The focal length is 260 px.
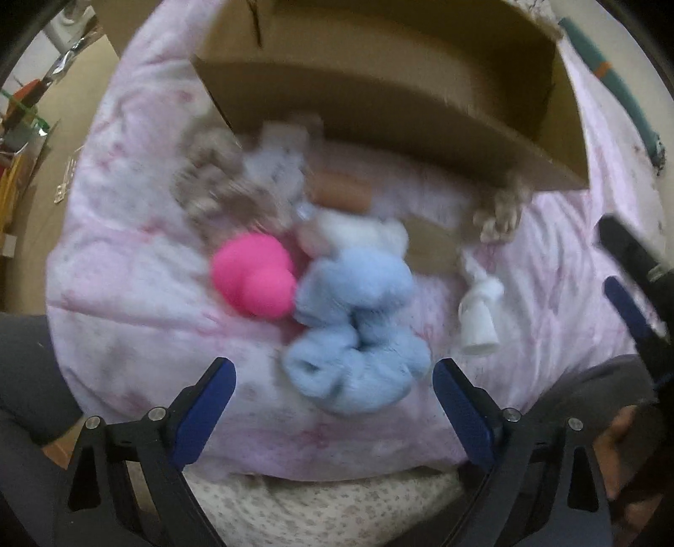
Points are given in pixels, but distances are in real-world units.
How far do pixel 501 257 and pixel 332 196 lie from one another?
14.3 cm

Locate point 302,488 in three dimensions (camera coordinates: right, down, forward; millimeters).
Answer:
(-30, 193, 192)

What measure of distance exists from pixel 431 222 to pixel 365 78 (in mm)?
111

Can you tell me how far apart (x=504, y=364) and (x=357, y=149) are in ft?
0.669

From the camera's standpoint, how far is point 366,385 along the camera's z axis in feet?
0.393

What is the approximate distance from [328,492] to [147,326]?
0.214 m

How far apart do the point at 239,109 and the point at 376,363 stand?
167 mm

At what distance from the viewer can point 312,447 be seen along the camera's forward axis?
14.3 centimetres

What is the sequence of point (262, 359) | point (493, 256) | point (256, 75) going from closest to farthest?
1. point (256, 75)
2. point (262, 359)
3. point (493, 256)

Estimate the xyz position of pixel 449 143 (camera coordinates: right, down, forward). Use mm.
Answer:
(76, -95, 141)

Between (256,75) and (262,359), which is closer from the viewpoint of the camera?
(256,75)

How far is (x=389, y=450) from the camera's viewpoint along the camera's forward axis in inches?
6.01

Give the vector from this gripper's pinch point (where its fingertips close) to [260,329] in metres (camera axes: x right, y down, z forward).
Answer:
(-0.042, -0.010, 0.013)

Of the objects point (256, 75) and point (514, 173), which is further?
point (514, 173)

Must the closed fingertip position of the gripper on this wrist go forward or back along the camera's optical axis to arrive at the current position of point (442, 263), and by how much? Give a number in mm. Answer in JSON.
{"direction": "forward", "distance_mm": 43}

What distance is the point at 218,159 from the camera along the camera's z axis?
124 millimetres

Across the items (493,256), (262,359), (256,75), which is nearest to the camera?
(256,75)

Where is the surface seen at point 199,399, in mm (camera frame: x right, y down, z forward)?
(-47, 40, 76)

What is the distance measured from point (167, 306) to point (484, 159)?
0.230 metres

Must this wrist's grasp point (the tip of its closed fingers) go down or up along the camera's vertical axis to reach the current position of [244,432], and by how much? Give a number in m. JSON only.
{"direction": "down", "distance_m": 0.055}

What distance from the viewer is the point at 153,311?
0.124m

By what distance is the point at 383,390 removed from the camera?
0.122 metres

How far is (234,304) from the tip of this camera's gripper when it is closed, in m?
0.060

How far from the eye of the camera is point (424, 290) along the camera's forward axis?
172 mm

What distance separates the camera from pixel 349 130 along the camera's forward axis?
0.495 ft

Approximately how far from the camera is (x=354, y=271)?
0.367ft

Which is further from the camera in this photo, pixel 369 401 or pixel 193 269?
pixel 193 269
